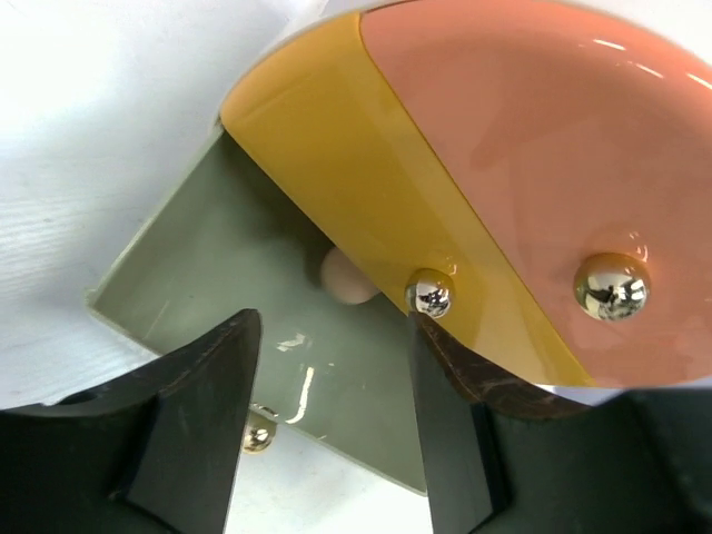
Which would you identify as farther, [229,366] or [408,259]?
[408,259]

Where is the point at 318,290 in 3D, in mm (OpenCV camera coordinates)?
(-20, 13, 297)

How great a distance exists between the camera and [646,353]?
181mm

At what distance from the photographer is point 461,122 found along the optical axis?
4.86 inches

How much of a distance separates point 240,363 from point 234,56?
0.233 metres

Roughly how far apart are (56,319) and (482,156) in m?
0.210

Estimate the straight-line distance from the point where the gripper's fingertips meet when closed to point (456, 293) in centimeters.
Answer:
7.2

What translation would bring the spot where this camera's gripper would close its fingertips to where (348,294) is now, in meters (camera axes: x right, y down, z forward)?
(0.006, -0.003, 0.121)

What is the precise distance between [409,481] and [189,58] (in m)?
0.279

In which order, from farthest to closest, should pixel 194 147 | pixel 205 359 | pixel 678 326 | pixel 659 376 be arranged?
pixel 194 147
pixel 659 376
pixel 678 326
pixel 205 359

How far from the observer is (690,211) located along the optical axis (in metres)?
0.119

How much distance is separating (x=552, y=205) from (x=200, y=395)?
113mm

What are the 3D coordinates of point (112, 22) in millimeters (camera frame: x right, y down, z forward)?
(-127, -135, 234)

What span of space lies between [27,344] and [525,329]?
0.769ft

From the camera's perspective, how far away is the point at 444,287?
0.620 feet

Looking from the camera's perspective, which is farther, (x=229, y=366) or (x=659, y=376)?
(x=659, y=376)

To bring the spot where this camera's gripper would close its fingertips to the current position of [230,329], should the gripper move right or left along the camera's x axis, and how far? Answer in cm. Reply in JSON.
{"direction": "left", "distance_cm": 2.7}

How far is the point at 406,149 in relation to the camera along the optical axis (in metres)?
0.141

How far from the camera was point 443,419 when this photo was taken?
94 millimetres

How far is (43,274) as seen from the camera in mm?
210

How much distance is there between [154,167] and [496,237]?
0.192 meters

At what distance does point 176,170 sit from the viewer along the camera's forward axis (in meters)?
0.256

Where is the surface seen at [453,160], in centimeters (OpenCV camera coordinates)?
(3.3, -3.4, 13.6)

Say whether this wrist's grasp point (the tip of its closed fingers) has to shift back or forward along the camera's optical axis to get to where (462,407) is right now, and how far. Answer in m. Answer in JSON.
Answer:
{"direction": "back", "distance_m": 0.071}

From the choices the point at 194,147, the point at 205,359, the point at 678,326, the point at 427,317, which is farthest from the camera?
the point at 194,147

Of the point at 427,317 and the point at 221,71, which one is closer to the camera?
the point at 427,317

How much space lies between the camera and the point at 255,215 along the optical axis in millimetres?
259
